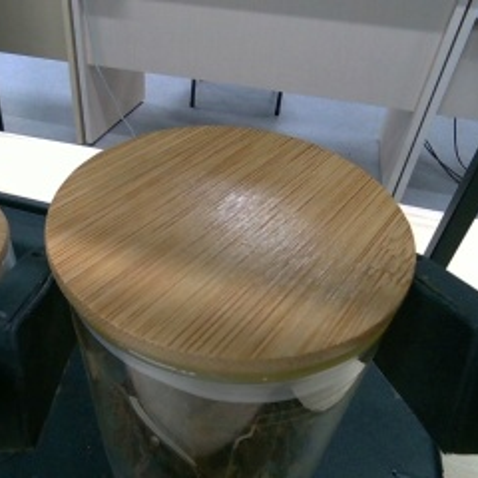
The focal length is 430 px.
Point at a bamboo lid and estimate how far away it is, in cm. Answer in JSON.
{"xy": [230, 241], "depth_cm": 6.5}
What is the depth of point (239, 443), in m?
0.06
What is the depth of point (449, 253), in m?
0.21
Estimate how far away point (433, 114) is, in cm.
131.9
